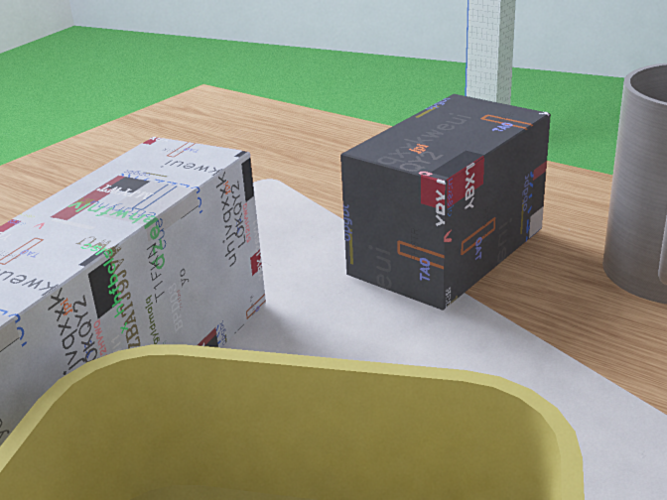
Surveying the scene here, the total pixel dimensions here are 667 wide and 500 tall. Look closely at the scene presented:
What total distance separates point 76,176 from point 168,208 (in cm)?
30.1

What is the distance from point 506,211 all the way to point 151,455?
0.250 meters

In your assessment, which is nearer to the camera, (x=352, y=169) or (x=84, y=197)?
(x=84, y=197)

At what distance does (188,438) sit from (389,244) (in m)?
0.174

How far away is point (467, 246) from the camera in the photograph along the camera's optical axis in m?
0.469

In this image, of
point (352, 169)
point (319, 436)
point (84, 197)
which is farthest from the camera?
point (352, 169)

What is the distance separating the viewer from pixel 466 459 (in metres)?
0.320

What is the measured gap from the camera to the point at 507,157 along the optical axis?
47.7 cm

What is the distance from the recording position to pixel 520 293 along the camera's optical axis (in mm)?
483

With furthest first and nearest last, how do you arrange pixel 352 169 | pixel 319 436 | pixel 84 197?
pixel 352 169
pixel 84 197
pixel 319 436

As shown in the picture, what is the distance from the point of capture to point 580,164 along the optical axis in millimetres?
2857

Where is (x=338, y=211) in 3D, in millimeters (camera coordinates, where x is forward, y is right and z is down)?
(583, 4, -26)

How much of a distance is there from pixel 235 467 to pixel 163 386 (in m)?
0.047

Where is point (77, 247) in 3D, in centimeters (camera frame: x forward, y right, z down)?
(35.7, -10.6, -0.1)

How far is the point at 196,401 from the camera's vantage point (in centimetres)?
33.6

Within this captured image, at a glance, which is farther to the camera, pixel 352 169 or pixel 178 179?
pixel 352 169

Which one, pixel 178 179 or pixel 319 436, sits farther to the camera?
pixel 178 179

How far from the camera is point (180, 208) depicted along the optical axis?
0.393 meters

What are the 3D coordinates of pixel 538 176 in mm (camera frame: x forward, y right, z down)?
(516, 123, -44)

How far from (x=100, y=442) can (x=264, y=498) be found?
0.228 ft

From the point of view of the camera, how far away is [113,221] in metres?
0.376

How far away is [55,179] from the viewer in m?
0.656

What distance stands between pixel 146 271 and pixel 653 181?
258mm
